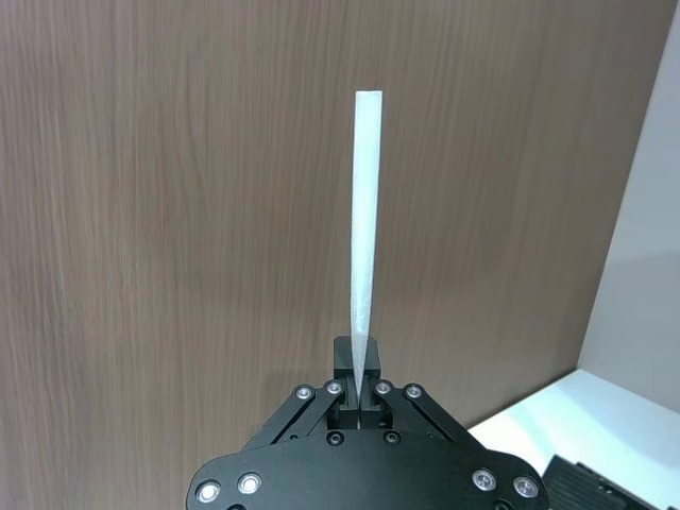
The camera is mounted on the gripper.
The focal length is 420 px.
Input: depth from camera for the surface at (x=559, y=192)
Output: 20.1 inches
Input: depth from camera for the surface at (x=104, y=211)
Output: 8.5 inches
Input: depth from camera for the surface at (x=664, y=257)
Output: 24.0 inches
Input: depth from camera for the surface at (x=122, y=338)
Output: 9.3 inches
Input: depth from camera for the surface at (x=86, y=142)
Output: 8.0 inches
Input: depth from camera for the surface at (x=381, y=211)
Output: 13.1 inches
